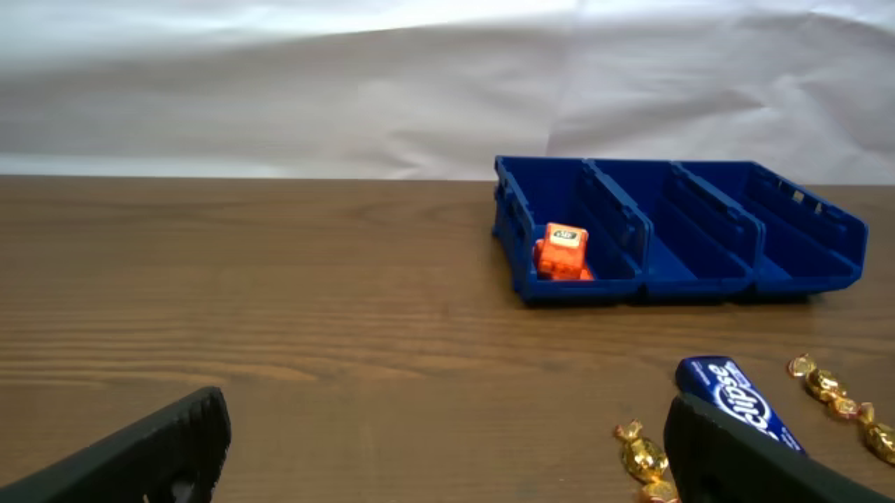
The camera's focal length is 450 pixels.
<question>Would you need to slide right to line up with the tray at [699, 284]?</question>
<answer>Yes</answer>
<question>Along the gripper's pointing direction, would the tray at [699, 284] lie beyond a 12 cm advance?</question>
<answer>Yes</answer>
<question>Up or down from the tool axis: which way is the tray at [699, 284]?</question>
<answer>Down</answer>
